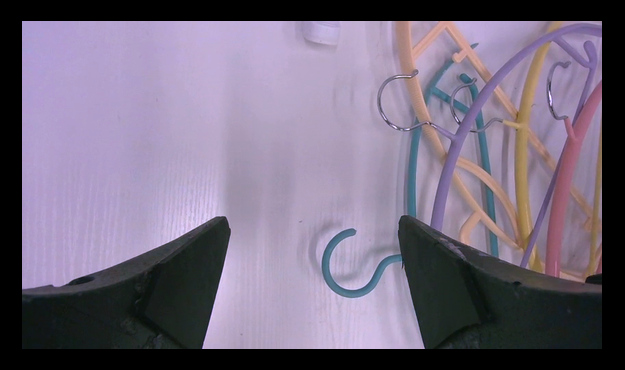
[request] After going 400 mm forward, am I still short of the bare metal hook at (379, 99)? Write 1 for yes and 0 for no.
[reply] 0
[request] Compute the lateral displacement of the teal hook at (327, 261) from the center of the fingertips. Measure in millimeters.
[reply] 11 mm right
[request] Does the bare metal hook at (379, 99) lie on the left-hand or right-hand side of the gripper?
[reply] right
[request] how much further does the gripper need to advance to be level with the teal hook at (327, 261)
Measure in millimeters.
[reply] approximately 28 mm
